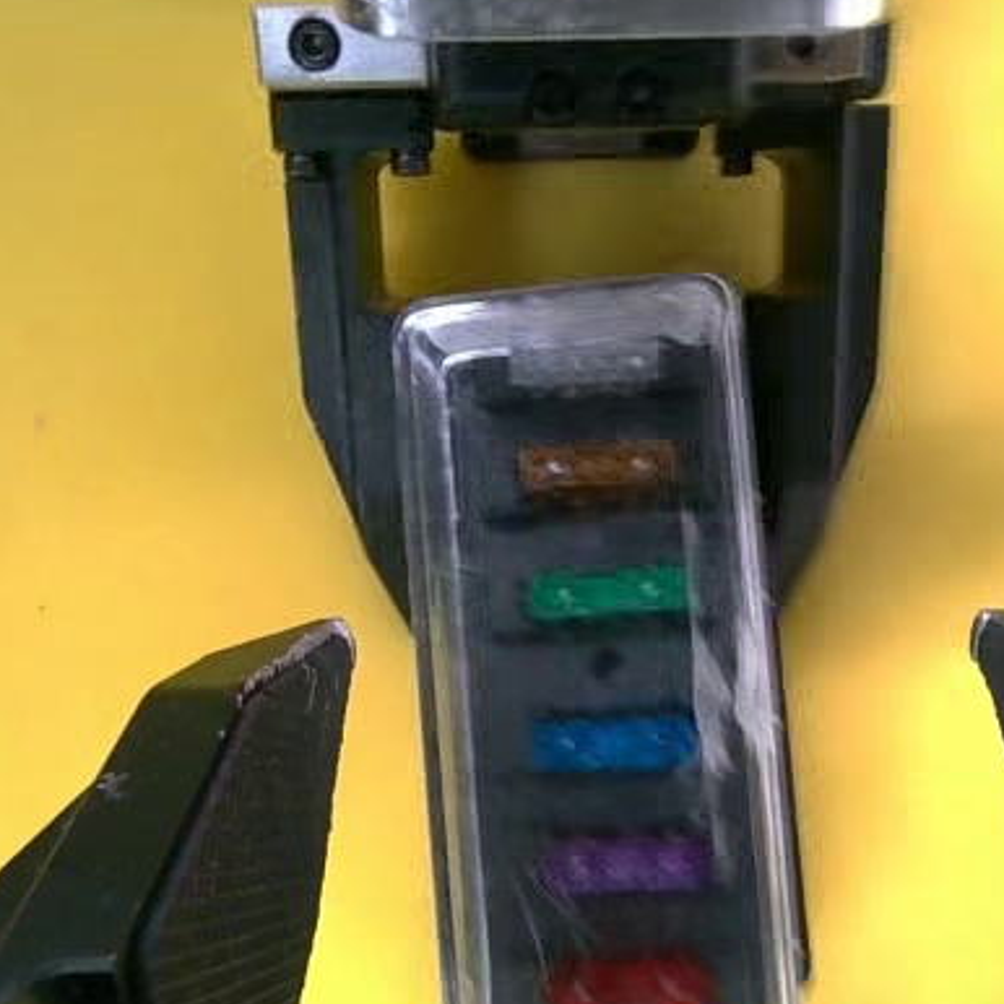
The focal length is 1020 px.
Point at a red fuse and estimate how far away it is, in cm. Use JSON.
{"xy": [669, 987], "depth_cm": 12.2}
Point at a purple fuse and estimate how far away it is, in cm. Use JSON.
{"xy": [583, 864], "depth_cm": 12.3}
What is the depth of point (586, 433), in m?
0.12
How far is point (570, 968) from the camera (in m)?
0.12
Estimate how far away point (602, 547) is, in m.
0.12
